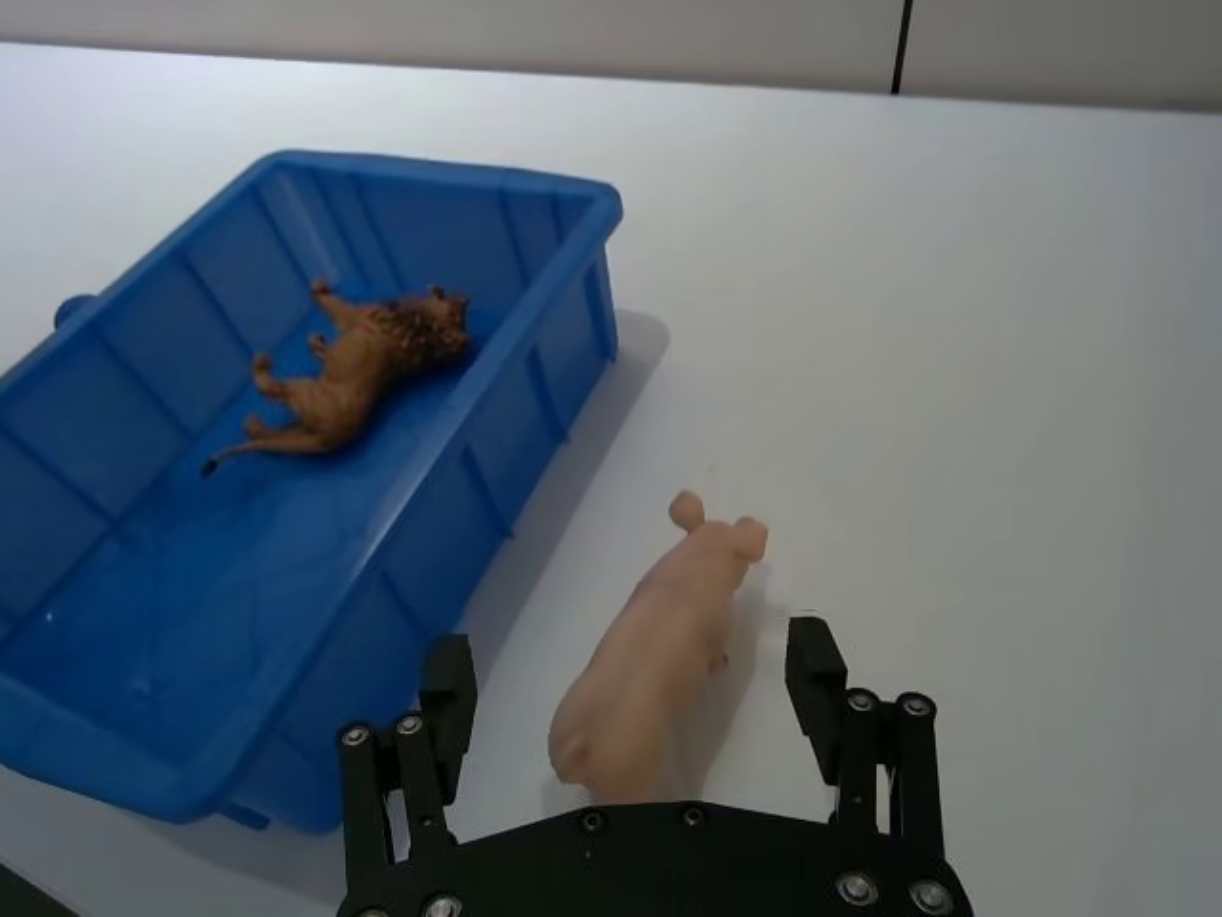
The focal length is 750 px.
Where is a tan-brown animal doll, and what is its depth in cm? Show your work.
Position in the image: (652, 667)
Edge pixels: (590, 787), (725, 521)
Size in the image = sqrt((725 - 590)**2 + (787 - 521)**2) = 298 px
True size ~ 8.0 cm
Depth = focal length * true size / size in the image = 750 * 8.0 / 298 = 20.1 cm
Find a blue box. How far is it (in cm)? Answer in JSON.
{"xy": [197, 629], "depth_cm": 26.5}
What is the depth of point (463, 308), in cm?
31.8
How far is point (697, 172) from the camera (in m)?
0.41
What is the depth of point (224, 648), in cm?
25.8
